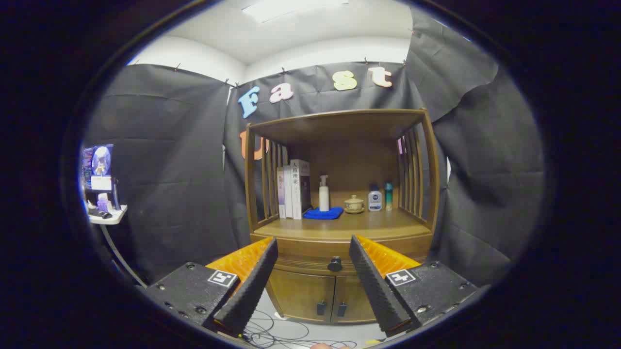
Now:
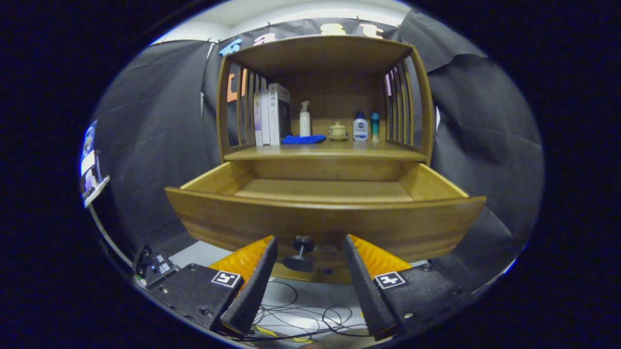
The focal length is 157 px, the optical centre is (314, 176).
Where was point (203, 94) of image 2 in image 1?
[224, 147]
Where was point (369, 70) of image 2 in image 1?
[383, 137]
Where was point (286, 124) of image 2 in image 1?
[307, 197]
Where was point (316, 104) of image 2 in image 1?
[333, 174]
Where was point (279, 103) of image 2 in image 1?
[301, 179]
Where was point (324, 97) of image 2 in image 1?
[341, 166]
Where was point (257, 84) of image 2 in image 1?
[279, 154]
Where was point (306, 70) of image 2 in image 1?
[323, 141]
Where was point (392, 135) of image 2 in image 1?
[403, 204]
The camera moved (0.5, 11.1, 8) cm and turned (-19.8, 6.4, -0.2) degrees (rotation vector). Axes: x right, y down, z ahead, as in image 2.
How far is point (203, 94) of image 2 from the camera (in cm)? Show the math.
In image 1: (224, 147)
Lens distortion: too large to triangulate
Depth by eye ≈ 83.9 cm
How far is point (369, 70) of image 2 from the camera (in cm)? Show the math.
In image 1: (383, 137)
Lens distortion: too large to triangulate
Depth by eye ≈ 46.9 cm
